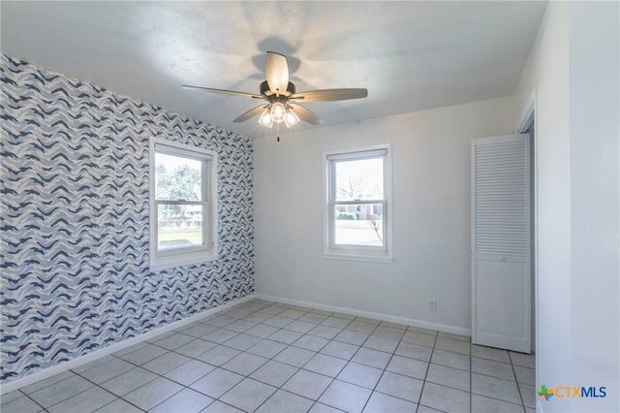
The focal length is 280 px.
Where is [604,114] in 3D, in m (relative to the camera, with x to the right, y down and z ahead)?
(1.29, -0.40, 1.23)

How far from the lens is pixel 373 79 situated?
101 inches

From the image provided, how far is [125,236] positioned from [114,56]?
169 centimetres

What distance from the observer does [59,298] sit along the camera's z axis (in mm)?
2428

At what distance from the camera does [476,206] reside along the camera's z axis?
287 cm

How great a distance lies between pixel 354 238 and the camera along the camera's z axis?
154 inches

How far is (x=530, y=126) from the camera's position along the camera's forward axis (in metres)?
2.55

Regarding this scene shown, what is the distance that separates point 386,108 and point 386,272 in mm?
1998

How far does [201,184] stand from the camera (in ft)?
12.9

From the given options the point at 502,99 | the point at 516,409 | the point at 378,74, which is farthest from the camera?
the point at 502,99

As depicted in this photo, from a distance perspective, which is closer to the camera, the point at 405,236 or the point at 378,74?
the point at 378,74

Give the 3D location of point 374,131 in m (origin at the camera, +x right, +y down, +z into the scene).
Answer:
(0.83, -0.97, 3.62)

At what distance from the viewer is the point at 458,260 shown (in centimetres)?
316

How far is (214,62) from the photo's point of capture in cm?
225

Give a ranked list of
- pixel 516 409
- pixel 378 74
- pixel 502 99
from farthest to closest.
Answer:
pixel 502 99
pixel 378 74
pixel 516 409

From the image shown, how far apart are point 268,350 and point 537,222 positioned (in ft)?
8.31

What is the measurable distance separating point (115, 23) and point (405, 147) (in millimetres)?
2960

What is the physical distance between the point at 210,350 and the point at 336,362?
1269 millimetres

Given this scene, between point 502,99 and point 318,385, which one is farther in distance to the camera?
point 502,99

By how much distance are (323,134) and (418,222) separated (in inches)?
69.4

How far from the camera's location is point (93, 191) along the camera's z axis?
2.67 metres

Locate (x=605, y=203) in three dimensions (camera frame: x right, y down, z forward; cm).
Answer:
(129, -1, 123)

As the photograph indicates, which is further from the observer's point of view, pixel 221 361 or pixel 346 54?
pixel 221 361
